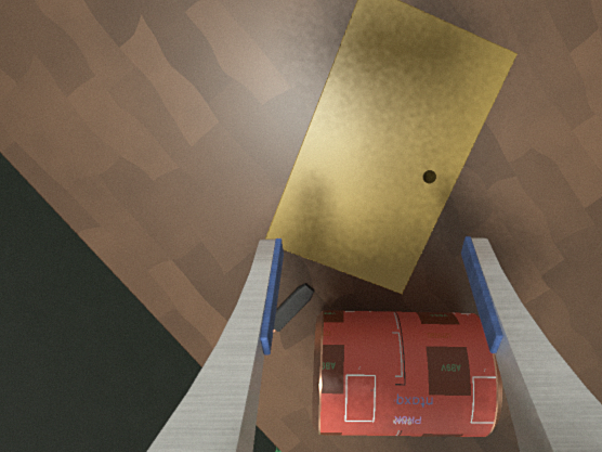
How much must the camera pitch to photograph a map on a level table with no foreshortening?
19 degrees.
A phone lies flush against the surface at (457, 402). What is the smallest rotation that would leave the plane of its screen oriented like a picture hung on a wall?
80 degrees.
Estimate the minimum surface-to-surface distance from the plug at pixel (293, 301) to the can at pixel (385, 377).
1.3 centimetres.
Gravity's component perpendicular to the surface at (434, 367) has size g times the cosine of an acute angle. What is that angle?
40 degrees.
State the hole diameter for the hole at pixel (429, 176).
0.8 centimetres.
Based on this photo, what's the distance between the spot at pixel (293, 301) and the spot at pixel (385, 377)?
8.6 centimetres.
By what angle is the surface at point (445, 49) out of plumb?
90 degrees.
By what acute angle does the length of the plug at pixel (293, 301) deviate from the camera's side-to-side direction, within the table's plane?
49 degrees.
